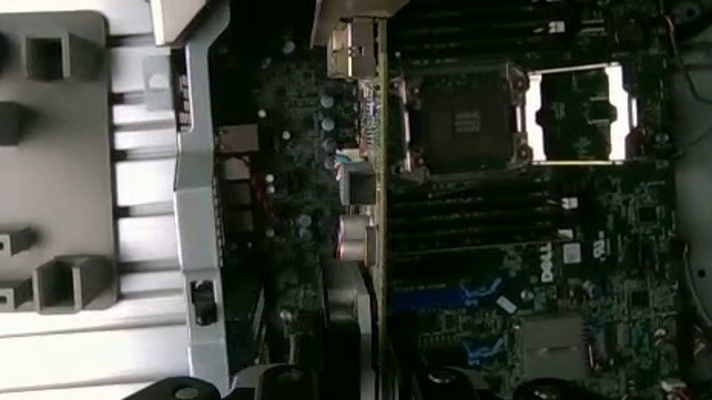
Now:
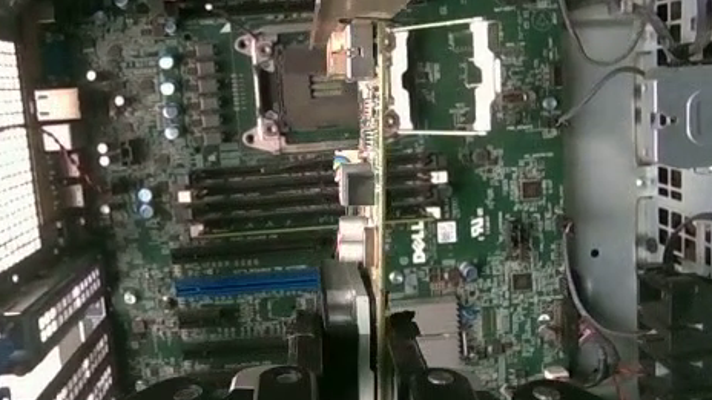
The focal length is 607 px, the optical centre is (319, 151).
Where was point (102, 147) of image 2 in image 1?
[269, 177]
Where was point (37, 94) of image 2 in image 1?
[222, 129]
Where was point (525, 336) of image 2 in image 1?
[643, 349]
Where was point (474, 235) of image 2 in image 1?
[597, 256]
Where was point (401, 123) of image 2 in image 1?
[534, 155]
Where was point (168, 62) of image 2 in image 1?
[328, 101]
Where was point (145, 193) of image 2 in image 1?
[305, 219]
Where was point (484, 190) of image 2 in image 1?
[604, 215]
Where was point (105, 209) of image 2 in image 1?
[270, 233]
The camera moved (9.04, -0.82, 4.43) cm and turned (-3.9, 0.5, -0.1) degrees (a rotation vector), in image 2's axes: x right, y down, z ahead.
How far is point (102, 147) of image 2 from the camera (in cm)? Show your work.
Match in image 1: (269, 177)
Lens distortion: small
Corrected for the turn = (269, 177) rotated by (3.9, -0.5, 0.1) degrees = (264, 136)
Parallax in x = 264 − 102 = 162 px
Pixels from centre = 264 − 319 = -55 px
Depth = (focal length × move right − pixels from centre × move ahead) / parallax = (607 × 9.04 − (-55) × 4.43) / 162 = (5487.28 − (-243.65)) / 162 = 5730.93 / 162 = 35.4 cm
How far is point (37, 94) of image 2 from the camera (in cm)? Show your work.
Match in image 1: (222, 129)
Lens distortion: small
Corrected for the turn = (222, 129) rotated by (3.9, -0.5, 0.1) degrees = (216, 87)
Parallax in x = 216 − 37 = 179 px
Pixels from centre = 216 − 319 = -103 px
Depth = (focal length × move right − pixels from centre × move ahead) / parallax = (607 × 9.04 − (-103) × 4.43) / 179 = (5487.28 − (-456.29)) / 179 = 5943.57 / 179 = 33.2 cm
